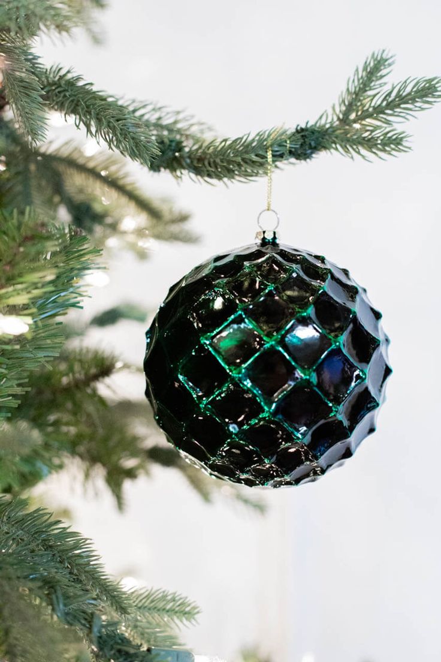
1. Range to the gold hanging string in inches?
15.4
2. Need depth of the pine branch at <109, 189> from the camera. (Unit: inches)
18.6
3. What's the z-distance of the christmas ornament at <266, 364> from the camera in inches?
13.0
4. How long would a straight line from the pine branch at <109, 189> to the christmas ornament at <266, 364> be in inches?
7.7
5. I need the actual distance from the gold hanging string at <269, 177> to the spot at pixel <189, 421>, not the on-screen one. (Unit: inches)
5.2
